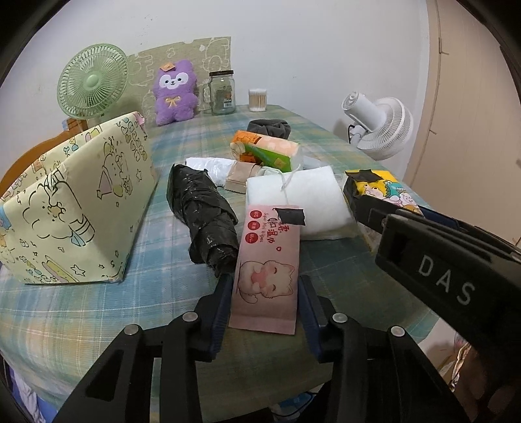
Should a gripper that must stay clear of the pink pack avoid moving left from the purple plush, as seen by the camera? no
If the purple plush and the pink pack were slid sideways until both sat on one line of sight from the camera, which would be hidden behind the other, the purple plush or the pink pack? the purple plush
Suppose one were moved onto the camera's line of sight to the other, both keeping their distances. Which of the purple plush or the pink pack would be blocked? the purple plush
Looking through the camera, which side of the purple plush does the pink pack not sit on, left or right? left
